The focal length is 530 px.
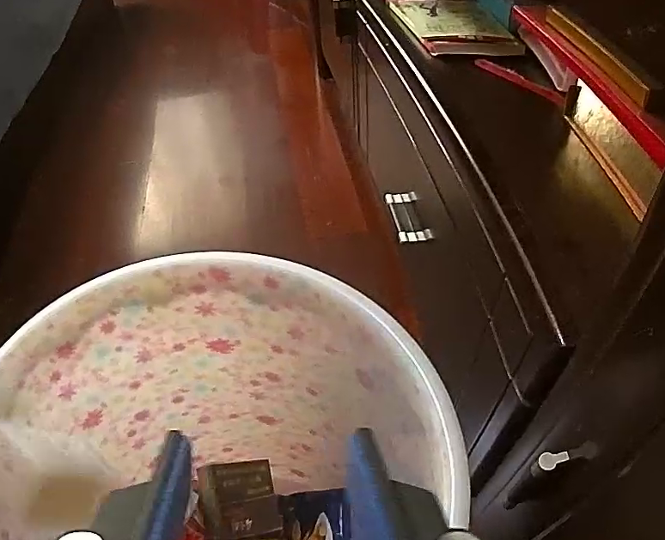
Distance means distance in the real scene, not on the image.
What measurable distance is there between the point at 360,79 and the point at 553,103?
35.0 centimetres

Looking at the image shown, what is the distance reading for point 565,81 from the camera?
0.463 m

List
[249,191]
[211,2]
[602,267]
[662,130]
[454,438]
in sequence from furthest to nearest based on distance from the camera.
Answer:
[211,2]
[249,191]
[602,267]
[662,130]
[454,438]

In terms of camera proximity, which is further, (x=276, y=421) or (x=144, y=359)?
(x=276, y=421)

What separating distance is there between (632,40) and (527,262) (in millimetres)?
179

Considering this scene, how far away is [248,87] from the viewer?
122.8 cm

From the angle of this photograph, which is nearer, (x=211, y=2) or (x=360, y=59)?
(x=360, y=59)

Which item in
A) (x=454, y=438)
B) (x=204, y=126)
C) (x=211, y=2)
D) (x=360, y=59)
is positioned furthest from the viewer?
(x=211, y=2)

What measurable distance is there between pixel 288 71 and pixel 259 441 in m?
1.109

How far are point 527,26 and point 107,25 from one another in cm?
171.6

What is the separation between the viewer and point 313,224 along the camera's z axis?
893 mm

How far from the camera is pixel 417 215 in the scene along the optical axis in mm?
575

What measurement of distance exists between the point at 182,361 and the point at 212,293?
60mm

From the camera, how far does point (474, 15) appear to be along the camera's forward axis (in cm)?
58.2

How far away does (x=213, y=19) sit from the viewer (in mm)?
1572

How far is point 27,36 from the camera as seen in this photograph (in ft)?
3.124

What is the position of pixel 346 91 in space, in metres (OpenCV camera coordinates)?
(0.030, -0.317, 0.901)

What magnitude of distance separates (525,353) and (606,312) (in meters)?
0.102

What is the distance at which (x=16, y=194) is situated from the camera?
3.075ft

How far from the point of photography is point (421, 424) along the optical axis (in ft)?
0.643

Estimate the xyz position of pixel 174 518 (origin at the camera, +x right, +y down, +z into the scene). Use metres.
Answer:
(-0.028, 0.045, 0.086)

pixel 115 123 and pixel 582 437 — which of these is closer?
pixel 582 437

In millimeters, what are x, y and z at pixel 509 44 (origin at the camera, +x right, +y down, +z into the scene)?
(204, -255, 535)
